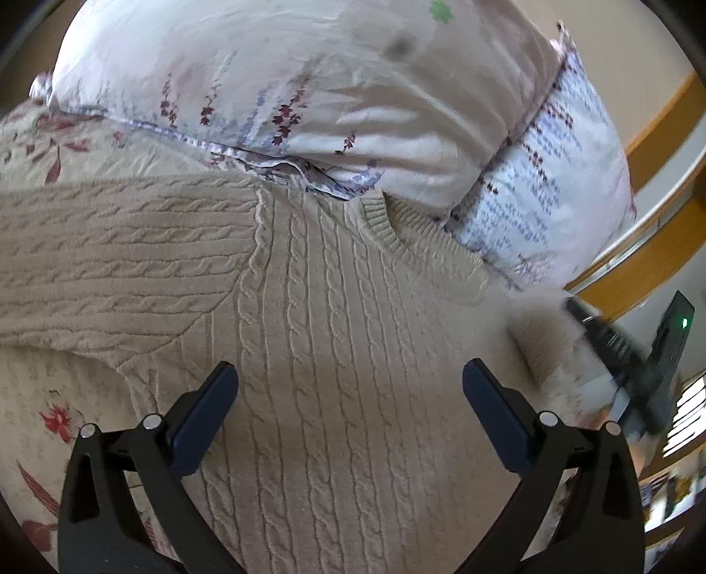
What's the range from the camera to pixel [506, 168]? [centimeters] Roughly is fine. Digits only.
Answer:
29
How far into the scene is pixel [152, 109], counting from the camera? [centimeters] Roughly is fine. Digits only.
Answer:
14
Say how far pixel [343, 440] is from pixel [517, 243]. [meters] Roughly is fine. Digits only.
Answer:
0.37
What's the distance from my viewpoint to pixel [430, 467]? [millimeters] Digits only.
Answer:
150
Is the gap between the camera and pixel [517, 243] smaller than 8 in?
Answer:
No.
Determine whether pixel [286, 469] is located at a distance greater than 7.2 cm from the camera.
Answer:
Yes.
